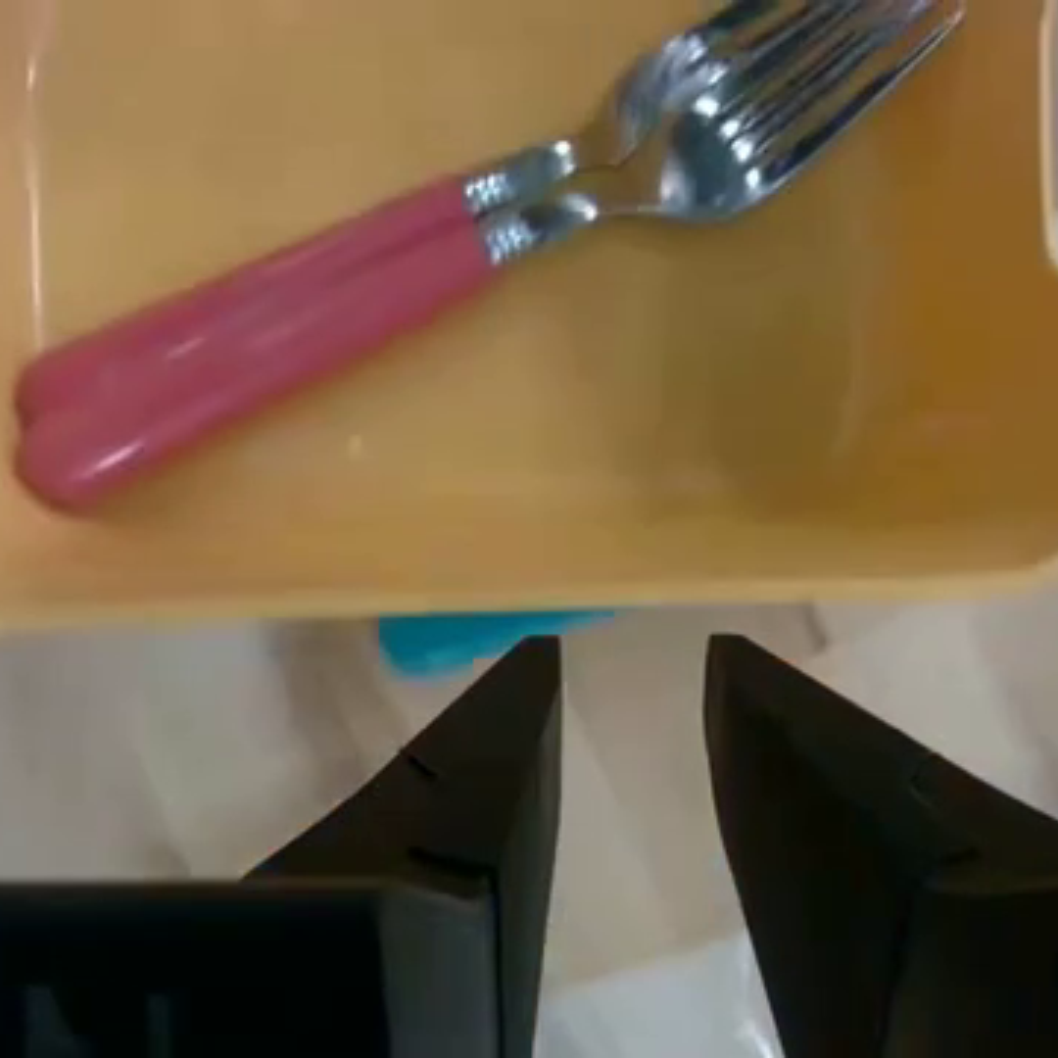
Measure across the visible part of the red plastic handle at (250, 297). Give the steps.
Actual span ≈ 9.3 cm
Edges: (16, 400), (465, 204)
Apparent span = √((465 - 16)² + (400 - 204)²) = 490 px
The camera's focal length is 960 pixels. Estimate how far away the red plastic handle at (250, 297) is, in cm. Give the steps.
Depth = focal length × actual span / apparent span = 960 × 9.3 / 490 = 18.2 cm
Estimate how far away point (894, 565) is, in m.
0.135
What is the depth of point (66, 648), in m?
0.195
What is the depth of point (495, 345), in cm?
19.6
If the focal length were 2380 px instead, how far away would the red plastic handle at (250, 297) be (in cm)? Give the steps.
Depth = focal length × actual span / apparent span = 2380 × 9.3 / 490 = 45.2 cm
